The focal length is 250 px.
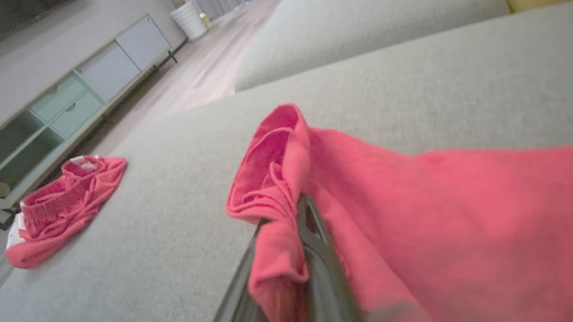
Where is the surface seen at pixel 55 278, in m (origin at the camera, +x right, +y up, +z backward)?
(-0.283, -0.143, -0.292)

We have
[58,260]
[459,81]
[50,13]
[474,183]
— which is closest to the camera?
[474,183]

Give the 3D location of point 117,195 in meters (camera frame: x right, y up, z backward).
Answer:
(-0.239, -0.048, -0.356)

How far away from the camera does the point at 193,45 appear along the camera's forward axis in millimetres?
3074

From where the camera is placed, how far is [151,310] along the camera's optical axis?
0.194 m

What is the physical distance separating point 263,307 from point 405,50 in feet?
1.071

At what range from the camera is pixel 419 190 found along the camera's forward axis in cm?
12.3

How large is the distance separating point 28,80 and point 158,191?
253.4 centimetres

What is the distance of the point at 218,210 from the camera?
0.761 feet

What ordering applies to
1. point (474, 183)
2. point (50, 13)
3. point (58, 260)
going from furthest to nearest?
1. point (50, 13)
2. point (58, 260)
3. point (474, 183)

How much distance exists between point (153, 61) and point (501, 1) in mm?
2748

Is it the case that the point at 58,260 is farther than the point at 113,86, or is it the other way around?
the point at 113,86

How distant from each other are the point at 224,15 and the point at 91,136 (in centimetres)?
240.0

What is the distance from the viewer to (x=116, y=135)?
1.950 m

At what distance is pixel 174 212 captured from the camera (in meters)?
0.262

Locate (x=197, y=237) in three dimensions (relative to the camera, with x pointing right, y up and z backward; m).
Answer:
(-0.079, -0.068, -0.221)

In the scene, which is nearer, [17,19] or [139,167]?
[139,167]

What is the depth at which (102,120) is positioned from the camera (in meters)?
2.388

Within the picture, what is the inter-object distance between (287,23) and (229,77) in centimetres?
118.0

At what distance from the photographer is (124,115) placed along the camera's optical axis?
90.40 inches

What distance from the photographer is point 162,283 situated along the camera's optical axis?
0.207 meters

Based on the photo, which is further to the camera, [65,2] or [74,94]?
[65,2]

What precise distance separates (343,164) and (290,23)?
0.583 metres
